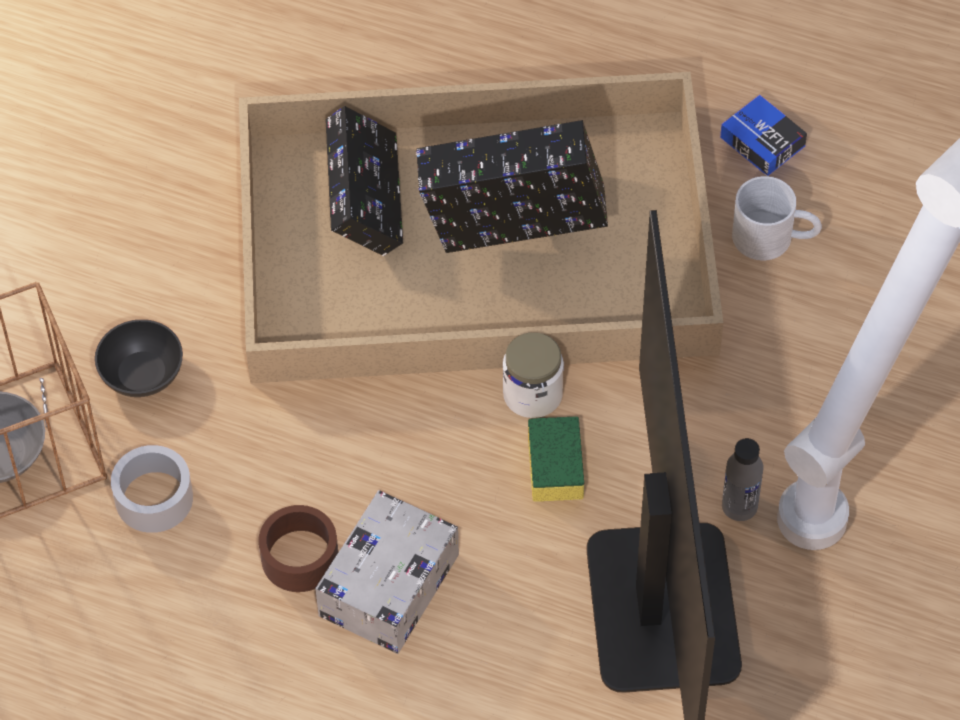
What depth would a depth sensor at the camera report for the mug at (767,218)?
391 cm.
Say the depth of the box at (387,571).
I'd estimate 355 cm.
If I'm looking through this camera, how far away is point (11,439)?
374 cm from the camera.
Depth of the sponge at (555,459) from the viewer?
The sponge at (555,459) sits about 367 cm away.
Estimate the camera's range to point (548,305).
384 cm or so.
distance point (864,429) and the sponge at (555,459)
Around 40 cm, point to point.
